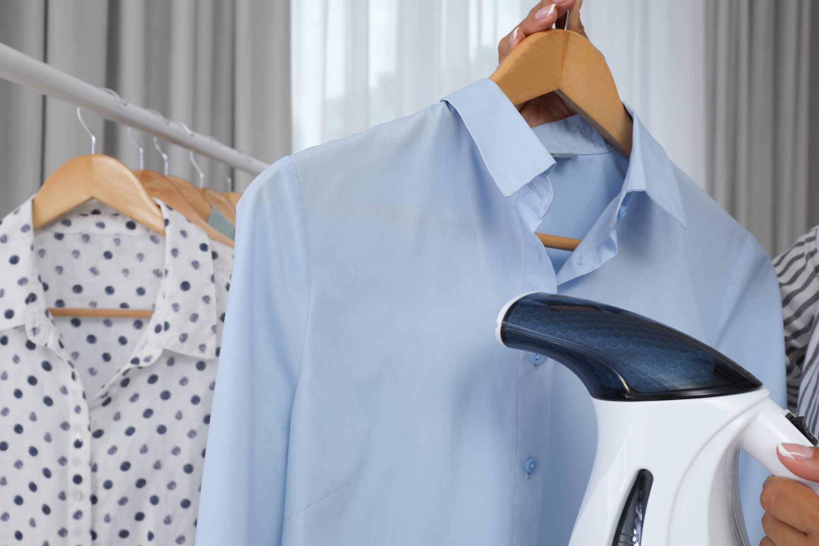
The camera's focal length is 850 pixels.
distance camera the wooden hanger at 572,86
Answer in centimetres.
~65.0 centimeters
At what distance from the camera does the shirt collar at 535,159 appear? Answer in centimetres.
~59.6 centimeters
